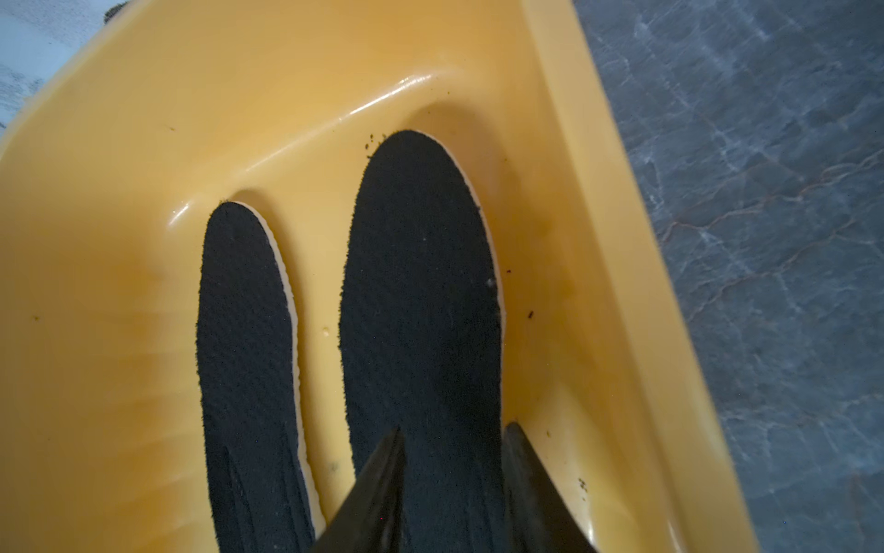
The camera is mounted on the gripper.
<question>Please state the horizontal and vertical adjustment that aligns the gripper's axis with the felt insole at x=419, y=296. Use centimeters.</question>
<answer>left: 1.1; up: 2.9</answer>
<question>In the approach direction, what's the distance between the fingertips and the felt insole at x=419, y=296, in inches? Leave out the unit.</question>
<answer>1.3</answer>
